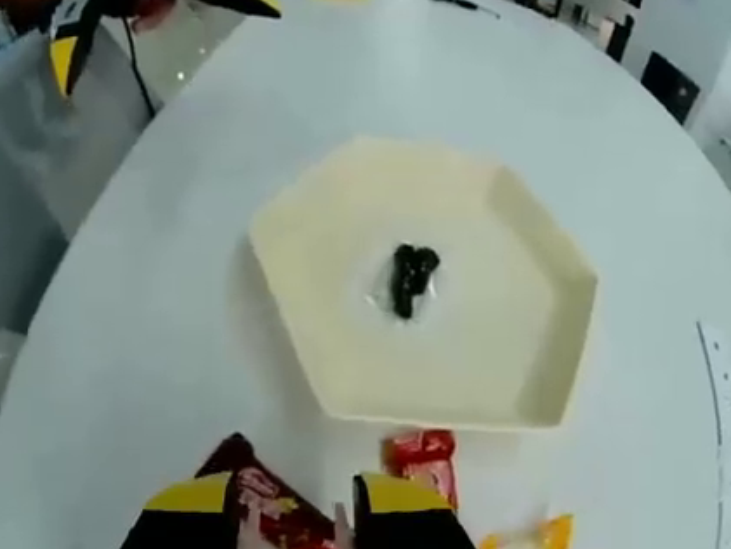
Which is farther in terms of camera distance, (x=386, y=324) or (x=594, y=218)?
(x=594, y=218)

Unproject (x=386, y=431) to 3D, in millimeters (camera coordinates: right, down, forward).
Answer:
(12, 77, 172)

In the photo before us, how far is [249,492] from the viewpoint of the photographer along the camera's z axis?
0.135 metres

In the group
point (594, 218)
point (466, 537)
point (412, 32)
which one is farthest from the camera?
point (412, 32)

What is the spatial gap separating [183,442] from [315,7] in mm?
798

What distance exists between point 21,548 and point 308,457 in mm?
183

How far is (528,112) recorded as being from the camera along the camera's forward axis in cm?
41.9

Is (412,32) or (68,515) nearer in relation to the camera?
(68,515)

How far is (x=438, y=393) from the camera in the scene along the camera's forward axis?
0.181m

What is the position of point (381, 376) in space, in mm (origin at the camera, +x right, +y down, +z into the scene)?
(9, 51, 182)

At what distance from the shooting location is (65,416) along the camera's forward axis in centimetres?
14.4

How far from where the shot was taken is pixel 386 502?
0.272ft

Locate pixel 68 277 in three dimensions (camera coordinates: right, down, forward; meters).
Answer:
(-0.204, -0.004, 0.196)

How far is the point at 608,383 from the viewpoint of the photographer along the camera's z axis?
0.208 metres

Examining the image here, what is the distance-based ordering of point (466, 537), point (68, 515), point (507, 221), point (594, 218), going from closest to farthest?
point (466, 537), point (68, 515), point (507, 221), point (594, 218)

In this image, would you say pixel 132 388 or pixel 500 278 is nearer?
pixel 132 388

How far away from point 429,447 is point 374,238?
0.131 m

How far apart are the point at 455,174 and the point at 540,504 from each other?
227 mm

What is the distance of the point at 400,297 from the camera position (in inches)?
8.08

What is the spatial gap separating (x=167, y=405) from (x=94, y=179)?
26.8 centimetres

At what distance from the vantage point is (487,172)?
0.268 m

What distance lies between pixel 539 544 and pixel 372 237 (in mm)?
209

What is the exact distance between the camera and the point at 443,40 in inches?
21.79
